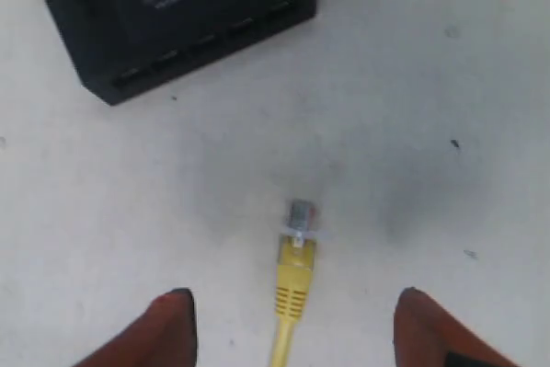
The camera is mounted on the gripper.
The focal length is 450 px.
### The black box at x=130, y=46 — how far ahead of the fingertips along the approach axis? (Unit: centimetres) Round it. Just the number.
5

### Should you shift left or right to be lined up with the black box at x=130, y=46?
left

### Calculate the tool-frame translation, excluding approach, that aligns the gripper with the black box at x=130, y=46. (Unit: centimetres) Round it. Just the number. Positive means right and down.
[-5, -7]

